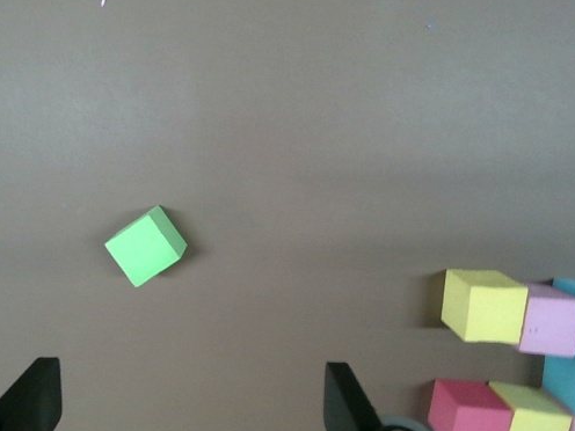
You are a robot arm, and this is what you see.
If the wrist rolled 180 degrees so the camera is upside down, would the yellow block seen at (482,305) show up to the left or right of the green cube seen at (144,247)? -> Left.
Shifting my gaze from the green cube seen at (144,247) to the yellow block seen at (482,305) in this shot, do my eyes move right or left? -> Right.
